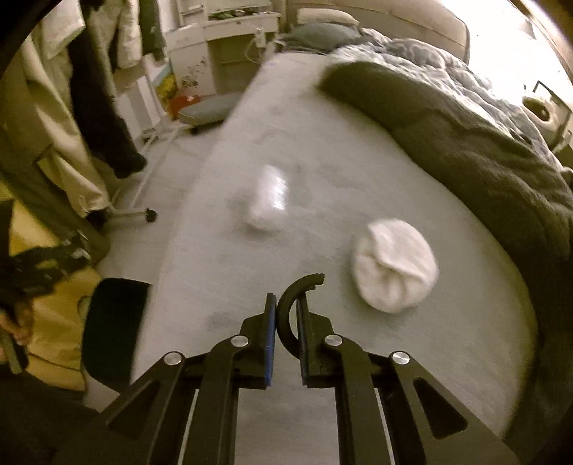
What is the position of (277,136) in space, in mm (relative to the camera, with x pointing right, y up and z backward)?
(-12, 150, -291)

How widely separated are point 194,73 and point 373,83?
4.878 ft

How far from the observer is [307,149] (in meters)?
0.27

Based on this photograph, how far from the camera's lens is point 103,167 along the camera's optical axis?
0.53 meters

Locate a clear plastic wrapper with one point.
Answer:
(269, 193)

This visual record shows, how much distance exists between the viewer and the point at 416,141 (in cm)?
24.6

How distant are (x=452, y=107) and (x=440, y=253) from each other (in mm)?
236

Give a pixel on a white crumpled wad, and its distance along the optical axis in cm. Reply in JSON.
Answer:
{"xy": [394, 265], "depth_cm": 14.1}

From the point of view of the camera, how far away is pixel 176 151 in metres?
1.03

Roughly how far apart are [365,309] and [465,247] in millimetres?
143

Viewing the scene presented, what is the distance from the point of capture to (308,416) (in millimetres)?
114

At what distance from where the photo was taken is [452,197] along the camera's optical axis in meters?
0.22

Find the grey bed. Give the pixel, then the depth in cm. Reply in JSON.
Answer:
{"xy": [322, 150], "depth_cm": 26.6}

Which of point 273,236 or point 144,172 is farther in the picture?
point 144,172

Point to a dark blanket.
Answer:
[466, 143]

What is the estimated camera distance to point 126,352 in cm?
29.6

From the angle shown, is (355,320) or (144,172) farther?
(144,172)

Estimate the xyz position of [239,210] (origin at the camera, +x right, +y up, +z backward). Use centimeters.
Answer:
(-4.7, 3.0, -21.6)

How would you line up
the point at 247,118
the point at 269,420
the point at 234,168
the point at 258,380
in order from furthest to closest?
the point at 247,118
the point at 234,168
the point at 269,420
the point at 258,380

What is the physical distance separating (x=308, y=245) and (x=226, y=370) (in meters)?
0.14

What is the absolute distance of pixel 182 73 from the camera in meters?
1.10
